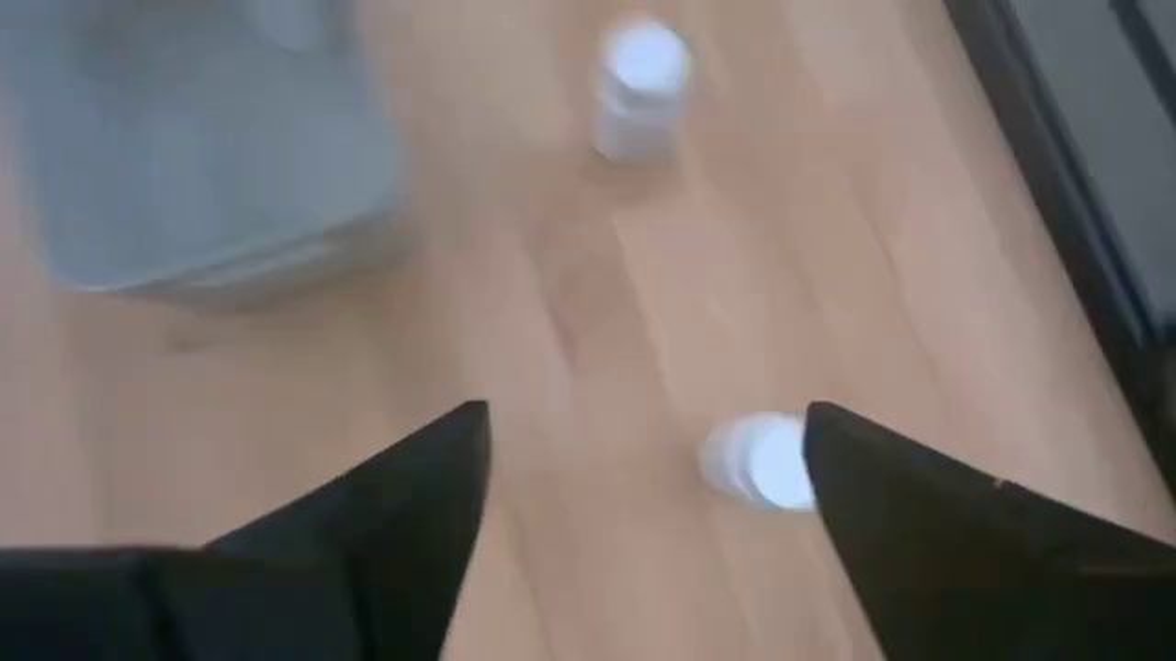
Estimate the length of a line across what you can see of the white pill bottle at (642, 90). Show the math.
Real size ≈ 4.0 cm
Opposite edges: (597, 84), (684, 97)
Apparent size = √((684 − 597)² + (97 − 84)²) = 88 px
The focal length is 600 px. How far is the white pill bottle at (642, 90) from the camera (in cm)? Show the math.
Distance from the camera = focal length × real size ÷ apparent size = 600 × 4.0 ÷ 88 = 27.3 cm
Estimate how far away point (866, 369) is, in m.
0.321
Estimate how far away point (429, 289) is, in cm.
30.5
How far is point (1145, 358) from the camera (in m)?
0.316
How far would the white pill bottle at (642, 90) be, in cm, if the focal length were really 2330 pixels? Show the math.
Distance from the camera = focal length × real size ÷ apparent size = 2330 × 4.0 ÷ 88 = 105.9 cm
